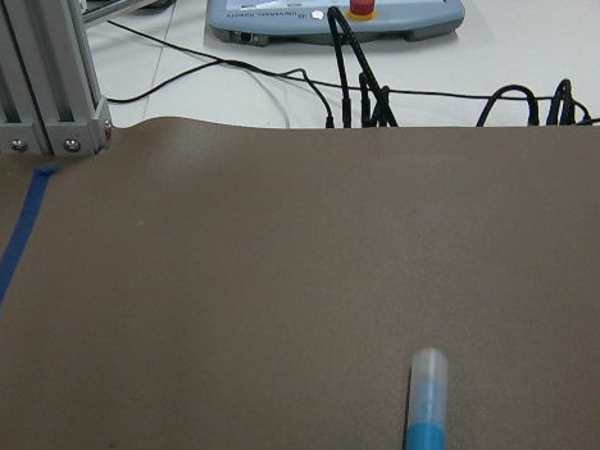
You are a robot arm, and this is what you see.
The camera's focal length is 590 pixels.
**Question:** The surface at (544,233) farther than the surface at (159,407) by? Round it. Say it as you would aloud.
**Answer:** Five centimetres.

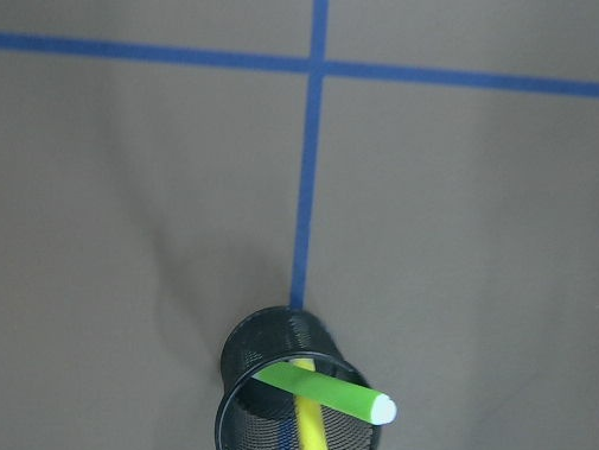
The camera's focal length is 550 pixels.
**Question:** The surface at (218,128) farther than the surface at (307,388) by? Round it. Say it as you would aloud.
**Answer:** Seven centimetres.

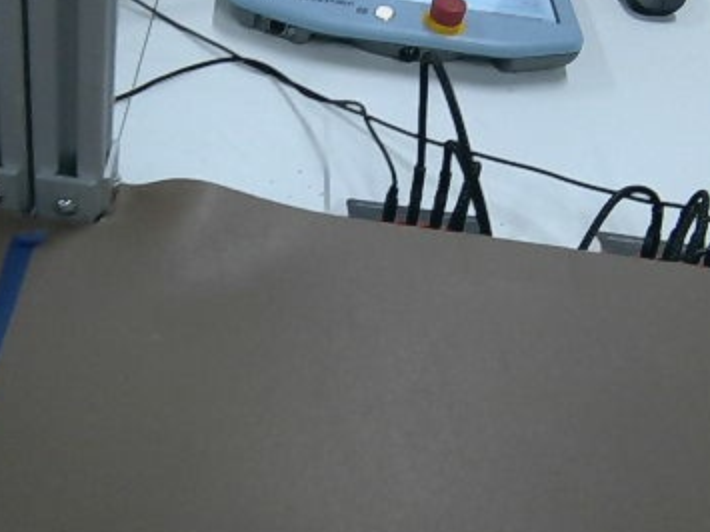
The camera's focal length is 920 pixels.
**Question:** The surface at (551,79) farther than the surface at (533,383) by? Round it. Say it as you would aloud.
**Answer:** Thirty-seven centimetres.

